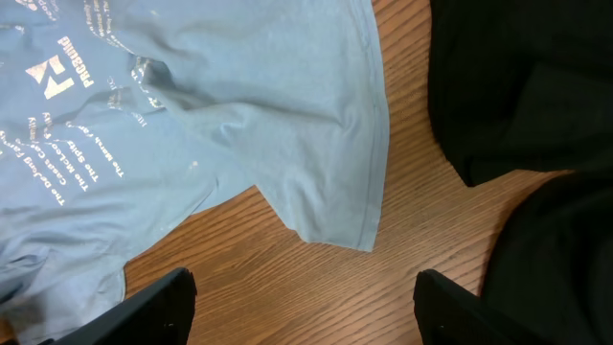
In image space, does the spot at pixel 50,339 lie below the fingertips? yes
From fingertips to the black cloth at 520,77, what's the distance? approx. 27.4 centimeters
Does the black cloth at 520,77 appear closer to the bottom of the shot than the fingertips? no
